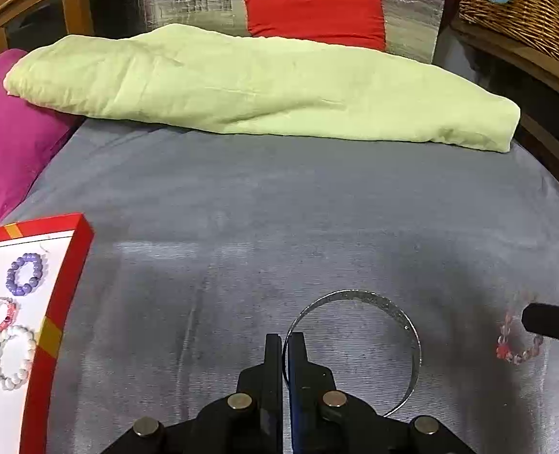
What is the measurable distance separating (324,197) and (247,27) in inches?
30.92

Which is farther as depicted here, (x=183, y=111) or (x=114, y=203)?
(x=183, y=111)

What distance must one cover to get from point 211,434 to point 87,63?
48.4cm

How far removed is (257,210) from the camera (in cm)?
29.9

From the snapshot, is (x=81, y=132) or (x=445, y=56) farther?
(x=445, y=56)

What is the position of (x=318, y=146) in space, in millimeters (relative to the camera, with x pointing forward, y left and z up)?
(395, -52, 111)

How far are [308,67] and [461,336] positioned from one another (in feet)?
1.32

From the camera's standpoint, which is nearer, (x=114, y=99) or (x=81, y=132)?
(x=114, y=99)

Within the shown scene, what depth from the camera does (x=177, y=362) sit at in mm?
187

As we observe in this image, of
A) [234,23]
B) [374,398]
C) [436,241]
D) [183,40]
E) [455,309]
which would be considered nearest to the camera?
[374,398]

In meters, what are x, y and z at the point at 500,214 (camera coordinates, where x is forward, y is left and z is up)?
(0.316, -0.291, 0.027)

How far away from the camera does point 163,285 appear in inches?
9.21

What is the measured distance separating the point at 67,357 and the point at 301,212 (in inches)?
10.00

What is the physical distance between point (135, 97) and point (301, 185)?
0.880 feet

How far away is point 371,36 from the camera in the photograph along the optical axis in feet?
2.36

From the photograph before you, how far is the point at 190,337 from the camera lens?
0.20 m

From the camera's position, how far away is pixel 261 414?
7.1cm

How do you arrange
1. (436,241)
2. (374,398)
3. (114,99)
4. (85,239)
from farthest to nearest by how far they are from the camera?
(114,99) → (436,241) → (85,239) → (374,398)

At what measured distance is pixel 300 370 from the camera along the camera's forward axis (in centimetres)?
9.2

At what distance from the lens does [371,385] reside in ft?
0.58

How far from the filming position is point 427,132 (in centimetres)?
40.9

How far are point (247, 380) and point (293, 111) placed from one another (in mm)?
388

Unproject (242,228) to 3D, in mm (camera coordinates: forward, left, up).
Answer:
(281, 35, -1)
